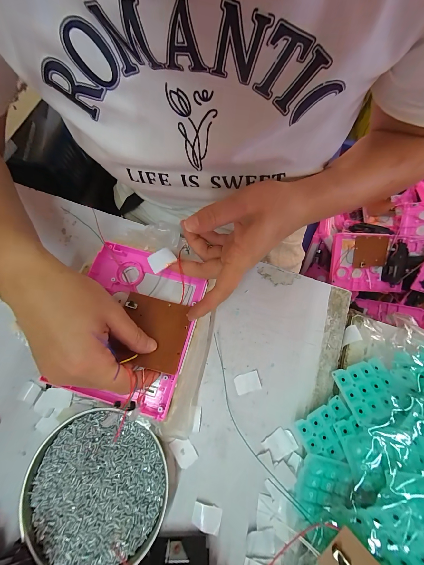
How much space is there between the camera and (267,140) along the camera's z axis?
0.185 m

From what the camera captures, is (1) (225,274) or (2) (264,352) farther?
(2) (264,352)

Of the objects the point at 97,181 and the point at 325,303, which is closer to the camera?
the point at 325,303

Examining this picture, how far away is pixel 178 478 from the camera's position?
236 mm

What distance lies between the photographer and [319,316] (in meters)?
0.286

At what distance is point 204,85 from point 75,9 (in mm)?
90

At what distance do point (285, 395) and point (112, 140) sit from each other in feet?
1.042

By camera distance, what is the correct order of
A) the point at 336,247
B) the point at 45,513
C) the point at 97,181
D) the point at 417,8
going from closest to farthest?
the point at 417,8
the point at 45,513
the point at 336,247
the point at 97,181

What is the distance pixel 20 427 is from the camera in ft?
0.820

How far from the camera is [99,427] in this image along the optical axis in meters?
0.236

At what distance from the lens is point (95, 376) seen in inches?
6.42

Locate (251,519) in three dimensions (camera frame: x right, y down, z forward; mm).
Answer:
(39, 237, 225)

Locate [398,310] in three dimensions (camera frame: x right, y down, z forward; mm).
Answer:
(433, 65, 522)

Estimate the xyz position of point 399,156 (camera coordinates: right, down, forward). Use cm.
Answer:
(19.9, -13.4, 23.9)

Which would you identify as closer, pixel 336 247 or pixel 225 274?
pixel 225 274

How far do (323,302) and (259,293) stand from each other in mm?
83

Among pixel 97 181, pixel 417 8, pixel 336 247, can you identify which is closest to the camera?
pixel 417 8

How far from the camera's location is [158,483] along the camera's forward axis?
0.225 metres

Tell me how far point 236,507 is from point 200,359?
0.491 ft

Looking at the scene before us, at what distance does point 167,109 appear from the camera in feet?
0.608

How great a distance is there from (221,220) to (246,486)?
269 millimetres

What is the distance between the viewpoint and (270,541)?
0.716ft

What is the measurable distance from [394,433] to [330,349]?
9.2 cm
